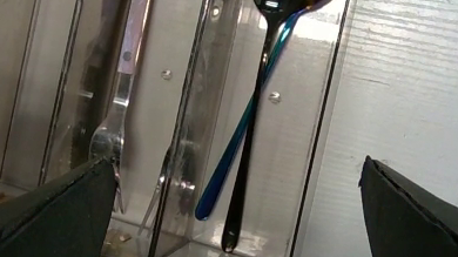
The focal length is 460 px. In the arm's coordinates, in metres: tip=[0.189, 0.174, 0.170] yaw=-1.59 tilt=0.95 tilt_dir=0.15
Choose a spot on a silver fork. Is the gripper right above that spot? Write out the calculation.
Silver fork: pixel (119, 83)
Where the gripper would land: (304, 156)
Error right in the picture ~ -0.127 m
Error up in the picture ~ 0.049 m
Picture right, in the arm's axes = (cos(yaw), sin(yaw)) = (cos(-1.59), sin(-1.59)) = (-0.019, -1.000)
Picture up, in the arm's axes = (-sin(yaw), cos(yaw)) = (1.000, -0.019)
Move = error right * picture right + error up * picture up = -0.127 * (-0.019, -1.000) + 0.049 * (1.000, -0.019) = (0.051, 0.126) m
Goal = tip + move = (0.189, 0.174) + (0.051, 0.126) = (0.240, 0.300) m
Distance to move = sqrt(0.051**2 + 0.126**2) = 0.136 m
Lined up (within 0.02 m)? 0.136 >= 0.02, so no
